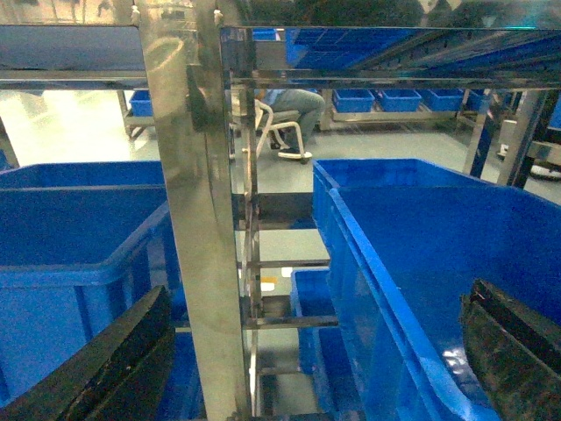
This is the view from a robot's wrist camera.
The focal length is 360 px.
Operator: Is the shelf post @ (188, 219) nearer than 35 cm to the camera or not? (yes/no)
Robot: Yes
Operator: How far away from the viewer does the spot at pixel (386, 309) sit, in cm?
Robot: The spot at pixel (386, 309) sits about 31.5 cm away.
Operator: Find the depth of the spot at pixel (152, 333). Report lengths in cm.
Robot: Maybe 8.7 cm.
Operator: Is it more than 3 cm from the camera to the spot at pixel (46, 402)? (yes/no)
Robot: Yes
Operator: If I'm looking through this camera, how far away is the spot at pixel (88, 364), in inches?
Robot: It's 2.7 in away.
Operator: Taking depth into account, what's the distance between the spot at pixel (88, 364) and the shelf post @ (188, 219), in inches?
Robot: Around 6.0 in.
